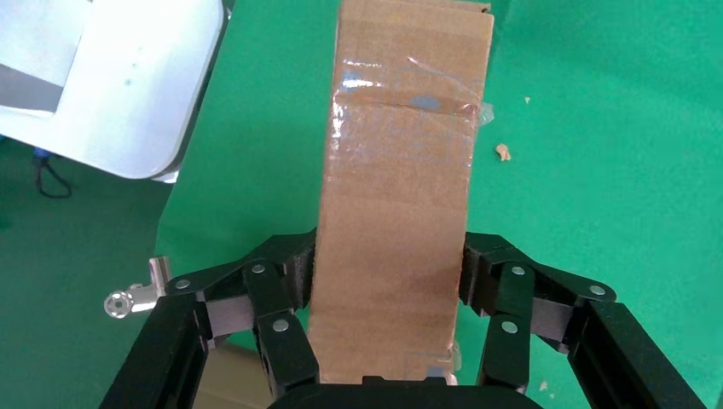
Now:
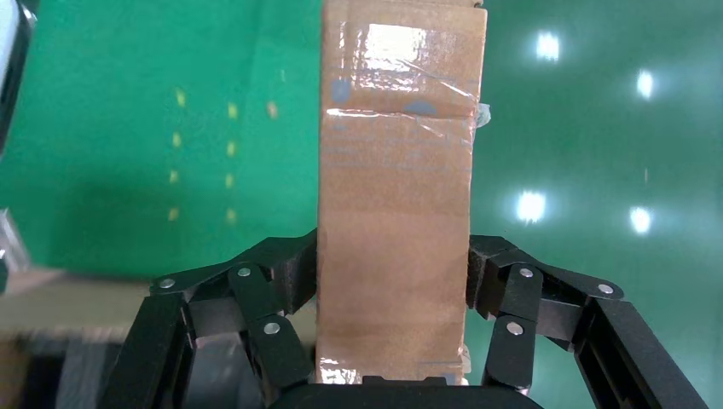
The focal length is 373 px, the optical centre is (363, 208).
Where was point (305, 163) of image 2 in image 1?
[523, 234]
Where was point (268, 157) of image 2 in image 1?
[471, 220]
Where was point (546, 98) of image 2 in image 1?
out of view
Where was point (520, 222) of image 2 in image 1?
out of view
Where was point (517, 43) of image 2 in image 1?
out of view
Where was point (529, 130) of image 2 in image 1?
out of view
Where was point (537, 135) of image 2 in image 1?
out of view
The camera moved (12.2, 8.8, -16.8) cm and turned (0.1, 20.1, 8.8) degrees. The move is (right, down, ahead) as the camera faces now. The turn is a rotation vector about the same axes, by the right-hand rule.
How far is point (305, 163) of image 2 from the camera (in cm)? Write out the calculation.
Same point in image 1: (523, 234)
Lens distortion: small
Without the rotation = (523, 234) rotated by (-0.1, -20.1, -8.8) degrees = (386, 219)
Disparity in x = 386 − 305 = 81 px
Pixels from centre = 386 − 363 = 23 px
Depth = (focal length × move right − pixels from centre × move ahead) / disparity = (373 × 12.2 − 23 × (-16.8)) / 81 = (4550.6 − (-386.4)) / 81 = 4937 / 81 = 61.0 cm
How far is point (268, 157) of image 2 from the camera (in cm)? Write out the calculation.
Same point in image 1: (471, 220)
Lens distortion: small
Without the rotation = (471, 220) rotated by (-0.1, -20.1, -8.8) degrees = (338, 214)
Disparity in x = 338 − 268 = 70 px
Pixels from centre = 338 − 363 = -25 px
Depth = (focal length × move right − pixels from centre × move ahead) / disparity = (373 × 12.2 − (-25) × (-16.8)) / 70 = (4550.6 − 420) / 70 = 4130.6 / 70 = 59.0 cm
